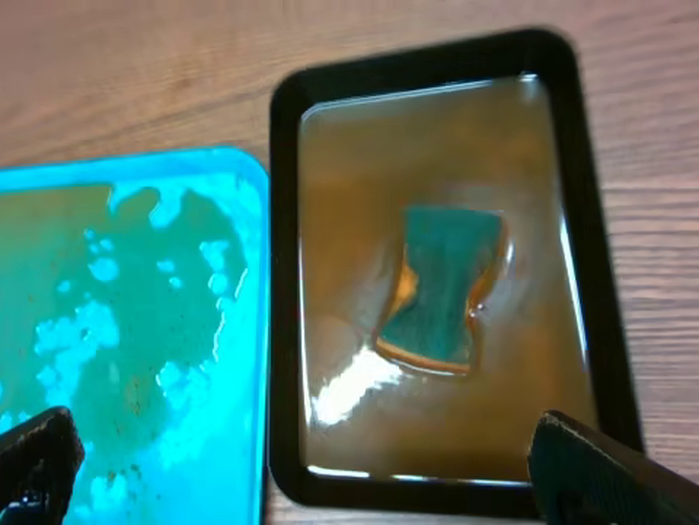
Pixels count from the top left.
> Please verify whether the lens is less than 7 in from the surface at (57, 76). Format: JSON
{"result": false}
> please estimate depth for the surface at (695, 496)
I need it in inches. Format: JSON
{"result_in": 2.6}
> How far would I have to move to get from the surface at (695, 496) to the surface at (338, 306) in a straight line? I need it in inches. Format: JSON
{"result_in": 9.9}
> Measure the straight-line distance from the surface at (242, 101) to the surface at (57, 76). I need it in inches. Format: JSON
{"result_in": 7.8}
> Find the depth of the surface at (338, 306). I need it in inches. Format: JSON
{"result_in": 12.3}
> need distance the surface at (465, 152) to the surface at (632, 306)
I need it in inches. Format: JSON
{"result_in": 5.3}
